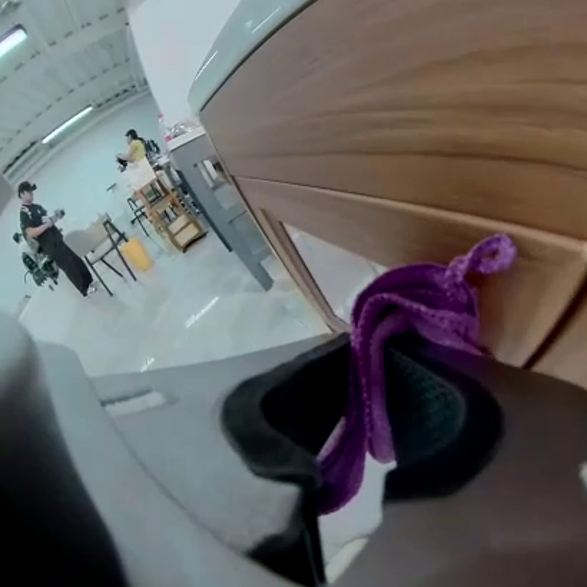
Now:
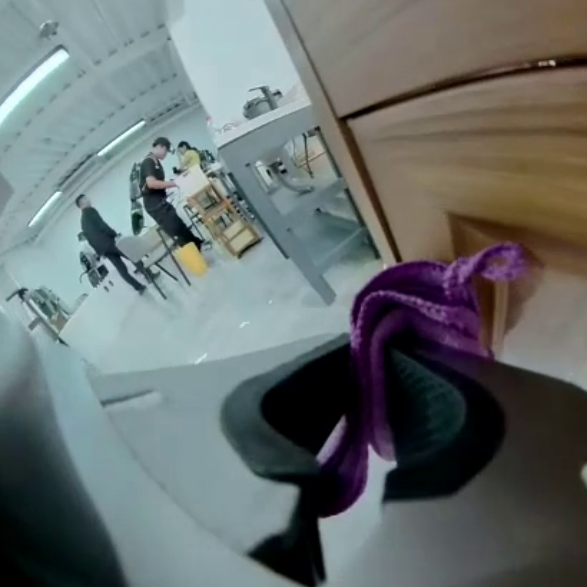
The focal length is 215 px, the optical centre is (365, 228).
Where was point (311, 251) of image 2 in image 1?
[249, 241]
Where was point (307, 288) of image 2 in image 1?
[248, 277]
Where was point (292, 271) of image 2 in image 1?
[235, 263]
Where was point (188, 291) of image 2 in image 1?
[133, 287]
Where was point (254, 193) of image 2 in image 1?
[199, 188]
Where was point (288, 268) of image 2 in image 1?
[231, 260]
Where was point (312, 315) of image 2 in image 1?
[253, 303]
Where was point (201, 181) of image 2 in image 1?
[149, 173]
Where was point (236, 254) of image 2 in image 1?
[181, 248]
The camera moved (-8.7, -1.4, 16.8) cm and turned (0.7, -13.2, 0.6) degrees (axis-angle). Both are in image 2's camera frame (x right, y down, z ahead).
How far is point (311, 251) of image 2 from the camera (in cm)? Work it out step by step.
Same point in image 1: (249, 241)
Lens distortion: too large to triangulate
Estimated depth ≈ 102.1 cm
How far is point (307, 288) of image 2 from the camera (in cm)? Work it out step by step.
Same point in image 1: (248, 277)
Lens distortion: too large to triangulate
Estimated depth ≈ 112.4 cm
